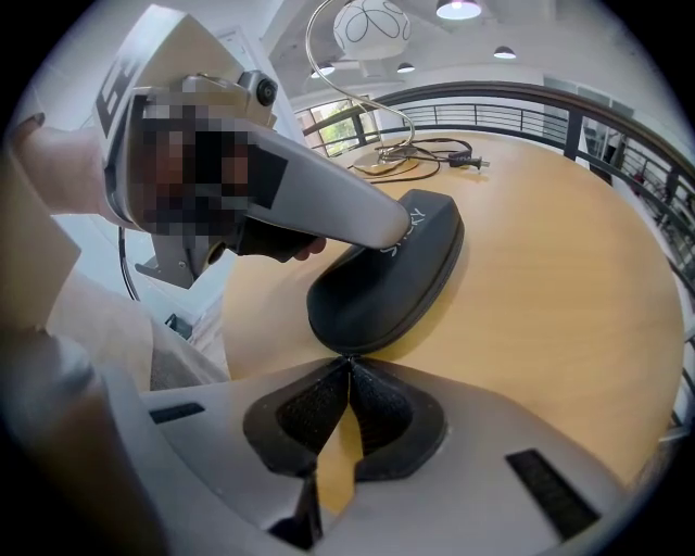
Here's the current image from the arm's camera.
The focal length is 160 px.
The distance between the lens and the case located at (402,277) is 8.6 cm.
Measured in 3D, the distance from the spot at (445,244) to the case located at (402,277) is 4.4 cm.
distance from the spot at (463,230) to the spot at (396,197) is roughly 14.8 cm
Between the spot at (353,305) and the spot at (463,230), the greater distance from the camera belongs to the spot at (463,230).
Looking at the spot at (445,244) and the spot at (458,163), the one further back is the spot at (458,163).
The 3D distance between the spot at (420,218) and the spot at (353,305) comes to 7.2 cm.
